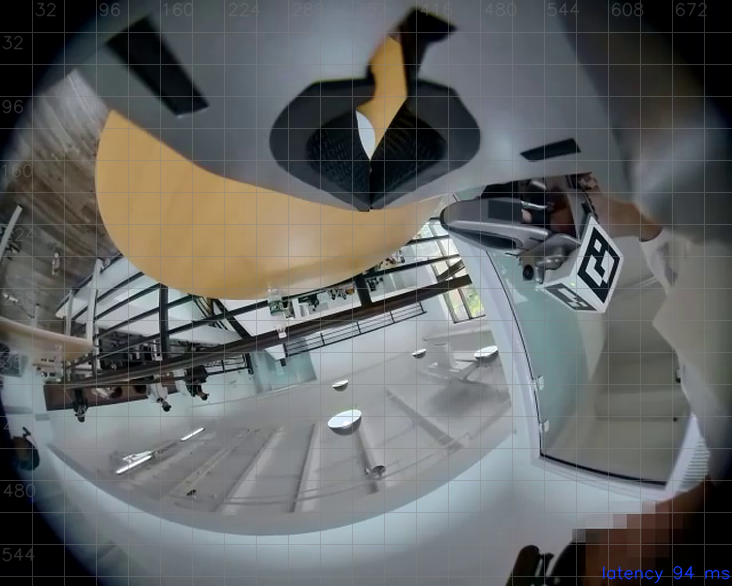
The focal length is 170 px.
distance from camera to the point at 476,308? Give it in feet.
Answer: 17.4
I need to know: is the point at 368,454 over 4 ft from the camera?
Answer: Yes.
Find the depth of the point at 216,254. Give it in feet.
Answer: 1.3
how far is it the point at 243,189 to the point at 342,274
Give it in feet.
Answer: 2.0
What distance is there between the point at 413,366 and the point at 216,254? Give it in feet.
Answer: 21.4
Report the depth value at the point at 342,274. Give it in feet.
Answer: 2.9
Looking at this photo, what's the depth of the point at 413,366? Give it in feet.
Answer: 19.4
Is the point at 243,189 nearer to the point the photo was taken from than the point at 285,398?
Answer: Yes.
